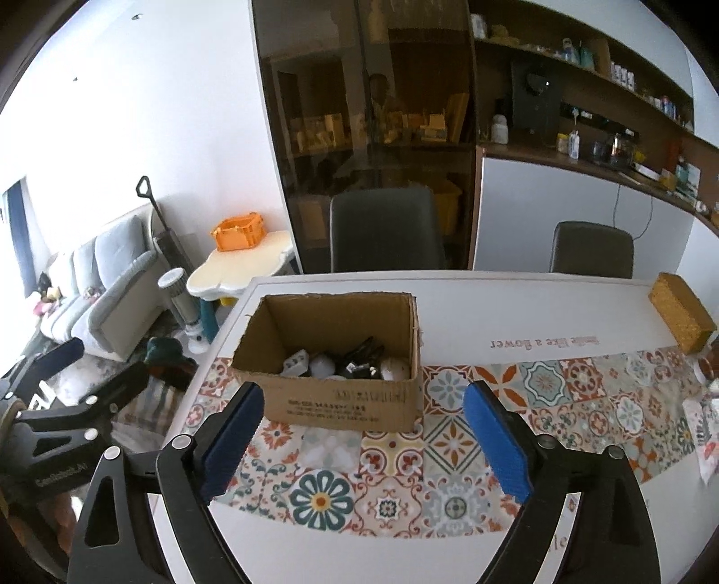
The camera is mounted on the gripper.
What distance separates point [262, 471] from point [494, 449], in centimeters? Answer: About 38.4 cm, straight-line.
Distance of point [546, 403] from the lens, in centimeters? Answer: 37.3 cm or so.
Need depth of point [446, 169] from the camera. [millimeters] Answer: Its depth is about 1109 mm.
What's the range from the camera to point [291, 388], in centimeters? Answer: 31.3 cm or so.
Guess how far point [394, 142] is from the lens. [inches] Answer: 38.4 in from the camera.
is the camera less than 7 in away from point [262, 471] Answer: nope
